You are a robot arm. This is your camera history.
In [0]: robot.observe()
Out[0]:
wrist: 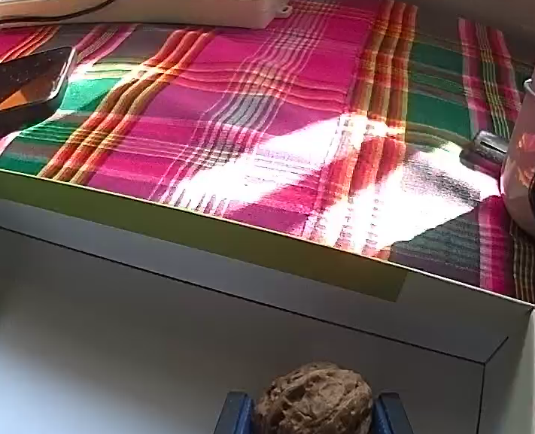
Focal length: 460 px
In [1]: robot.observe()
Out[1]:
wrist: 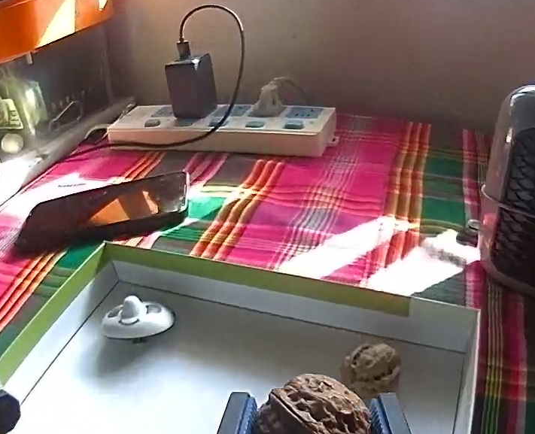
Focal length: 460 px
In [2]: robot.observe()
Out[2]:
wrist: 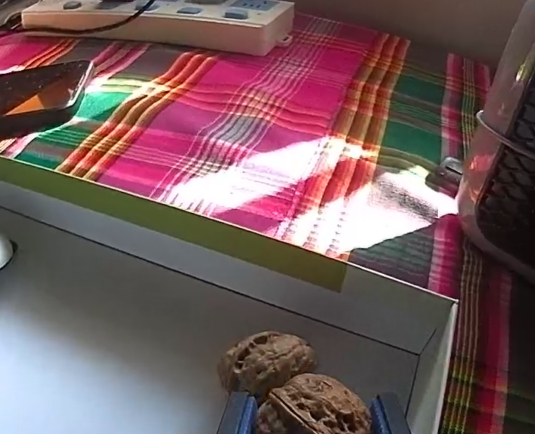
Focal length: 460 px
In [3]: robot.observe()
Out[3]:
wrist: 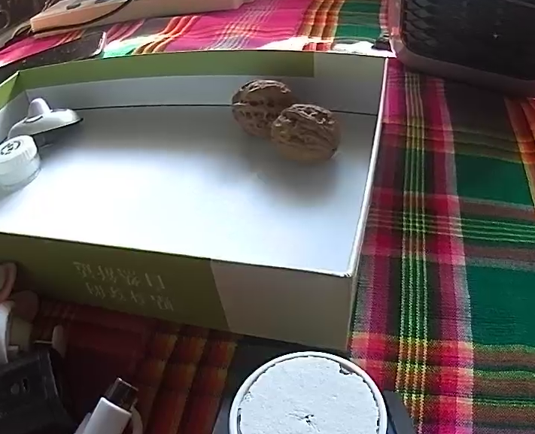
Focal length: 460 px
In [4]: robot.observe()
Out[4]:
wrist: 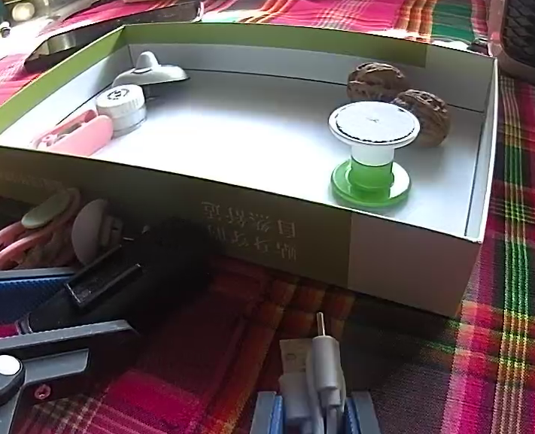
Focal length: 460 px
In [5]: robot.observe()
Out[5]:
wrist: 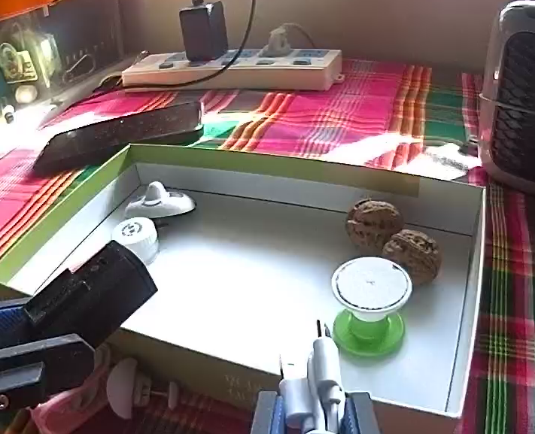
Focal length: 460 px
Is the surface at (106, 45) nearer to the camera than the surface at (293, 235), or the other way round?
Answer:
The closer one is the surface at (293, 235).
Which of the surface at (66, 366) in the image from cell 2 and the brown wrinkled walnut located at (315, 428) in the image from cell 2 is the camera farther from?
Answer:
I think the surface at (66, 366) in the image from cell 2.
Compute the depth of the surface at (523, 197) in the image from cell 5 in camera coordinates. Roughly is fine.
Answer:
The camera is 28 centimetres from the surface at (523, 197) in the image from cell 5.
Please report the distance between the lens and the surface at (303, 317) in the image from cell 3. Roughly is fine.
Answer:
The camera is 13 centimetres from the surface at (303, 317) in the image from cell 3.
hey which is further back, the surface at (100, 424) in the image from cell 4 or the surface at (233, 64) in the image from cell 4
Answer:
Looks like the surface at (233, 64) in the image from cell 4.
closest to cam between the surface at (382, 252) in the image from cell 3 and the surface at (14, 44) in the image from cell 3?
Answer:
That's the surface at (382, 252) in the image from cell 3.
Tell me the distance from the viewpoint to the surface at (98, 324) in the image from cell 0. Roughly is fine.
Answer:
Around 14 centimetres.
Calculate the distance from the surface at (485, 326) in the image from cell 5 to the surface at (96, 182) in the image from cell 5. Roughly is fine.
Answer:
About 25 centimetres, straight-line.
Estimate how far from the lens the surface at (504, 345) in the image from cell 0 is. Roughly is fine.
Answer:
The surface at (504, 345) in the image from cell 0 sits about 12 centimetres away.
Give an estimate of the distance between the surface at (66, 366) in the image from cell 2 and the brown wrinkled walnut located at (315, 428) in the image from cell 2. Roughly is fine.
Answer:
It comes to 10 centimetres.
